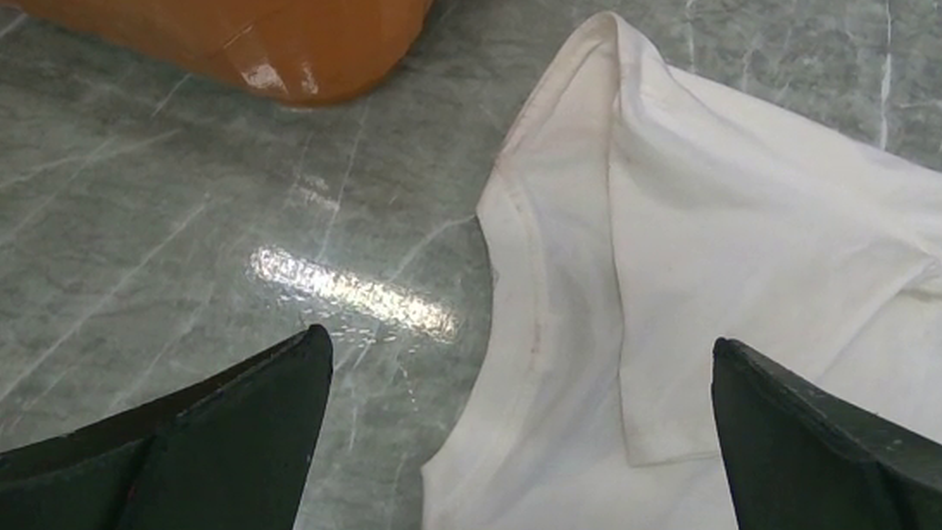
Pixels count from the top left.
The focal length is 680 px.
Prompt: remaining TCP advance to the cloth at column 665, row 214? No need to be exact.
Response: 7 in from the fingertips.

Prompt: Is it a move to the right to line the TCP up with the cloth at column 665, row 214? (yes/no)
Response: Yes

